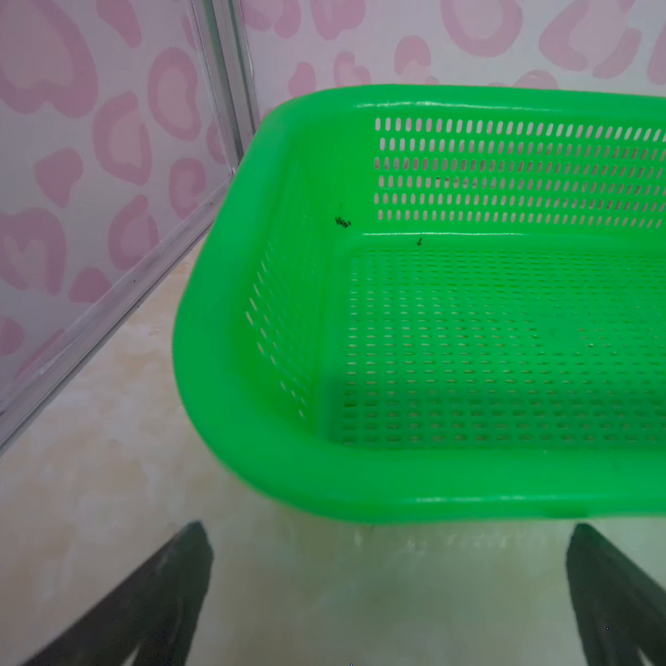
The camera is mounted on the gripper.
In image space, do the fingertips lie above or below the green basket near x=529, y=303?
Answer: below
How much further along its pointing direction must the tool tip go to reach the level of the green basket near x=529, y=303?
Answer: 18.0 cm
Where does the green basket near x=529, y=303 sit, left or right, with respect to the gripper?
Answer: right
